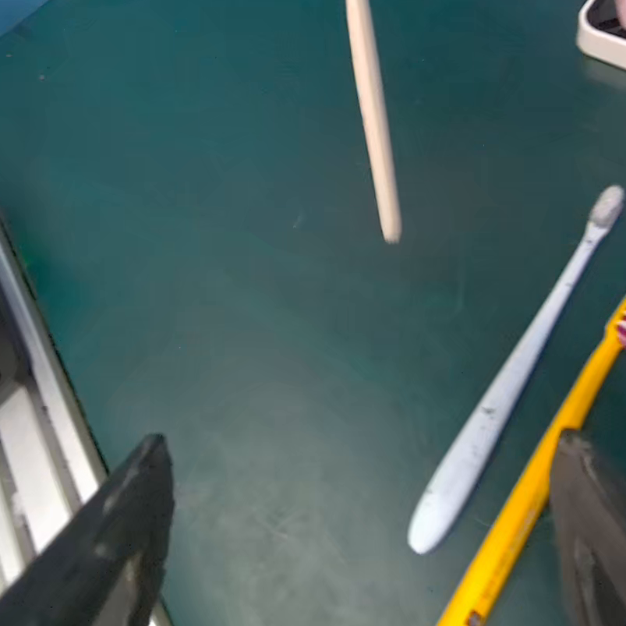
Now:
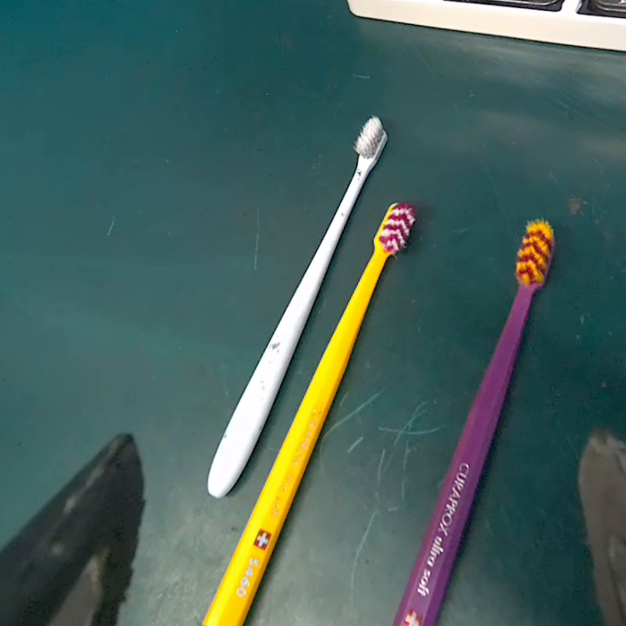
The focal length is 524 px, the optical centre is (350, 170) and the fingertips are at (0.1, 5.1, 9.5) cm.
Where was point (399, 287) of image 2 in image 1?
out of view
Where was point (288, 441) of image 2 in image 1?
[500, 522]
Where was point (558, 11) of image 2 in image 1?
out of view
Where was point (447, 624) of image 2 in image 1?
out of view
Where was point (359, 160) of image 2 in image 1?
[588, 226]
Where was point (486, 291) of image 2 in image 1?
out of view
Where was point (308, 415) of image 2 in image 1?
[524, 502]
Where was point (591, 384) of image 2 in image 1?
out of view
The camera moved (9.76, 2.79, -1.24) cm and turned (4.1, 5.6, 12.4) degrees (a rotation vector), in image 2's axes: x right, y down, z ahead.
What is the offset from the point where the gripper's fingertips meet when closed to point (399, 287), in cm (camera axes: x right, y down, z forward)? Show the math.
In image 1: out of view, so can't triangulate
Estimated depth ≈ 25.5 cm
Right of the camera ≈ 2.4 cm
Down from the camera ≈ 5.3 cm
Offset = (right, down, depth) - fingertips = (2.4, 5.3, 25.5) - (0.1, 5.1, 9.5) = (2.3, 0.2, 16.0) cm
If I closed now, would that point be between the fingertips? no
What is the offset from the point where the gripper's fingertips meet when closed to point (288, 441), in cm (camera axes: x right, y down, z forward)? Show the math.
In image 1: (500, 522)
Lens distortion: small
Corrected for the turn = (500, 522) rotated by (-4.1, -5.6, -12.4) degrees = (529, 530)
Parallax in x = 529 - 288 = 241 px
Pixels from centre = 529 - 350 = 179 px
Depth = (focal length * move right - pixels from centre * move ahead) / parallax = (524 * 9.76 - 179 * (-1.24)) / 241 = (5114.24 - (-221.96)) / 241 = 5336.2 / 241 = 22.1 cm
Right of the camera ≈ -2.6 cm
Down from the camera ≈ 10.7 cm
Offset = (right, down, depth) - fingertips = (-2.6, 10.7, 22.1) - (0.1, 5.1, 9.5) = (-2.7, 5.6, 12.6) cm
If I closed now, would that point be between the fingertips? no
